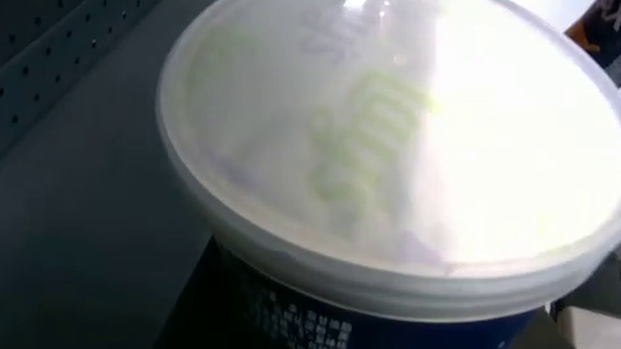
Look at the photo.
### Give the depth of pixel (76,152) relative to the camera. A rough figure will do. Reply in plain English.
About 30 centimetres from the camera.

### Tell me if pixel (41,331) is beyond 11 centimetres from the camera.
yes

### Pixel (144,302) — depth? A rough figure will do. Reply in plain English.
Maybe 24 centimetres.

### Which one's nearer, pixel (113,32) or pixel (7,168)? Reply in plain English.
Pixel (7,168) is closer to the camera.

